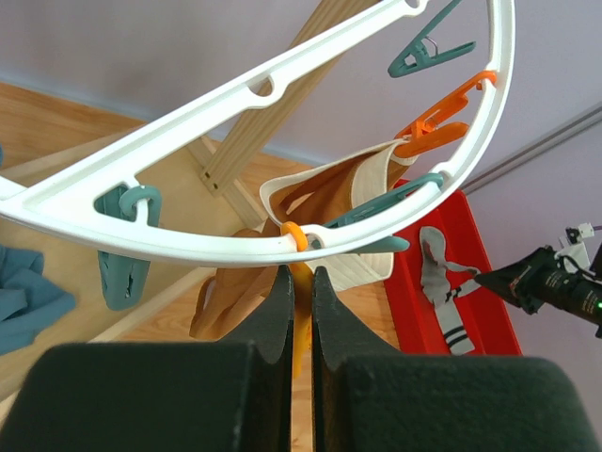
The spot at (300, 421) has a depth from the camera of 54.2 centimetres.
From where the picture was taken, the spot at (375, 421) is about 3.1 centimetres away.
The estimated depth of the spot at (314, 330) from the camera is 9.0 centimetres.
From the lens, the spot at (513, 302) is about 60.6 centimetres away.
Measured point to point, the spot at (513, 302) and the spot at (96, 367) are 68.6 centimetres apart.
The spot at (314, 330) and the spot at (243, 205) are 54.2 centimetres apart.
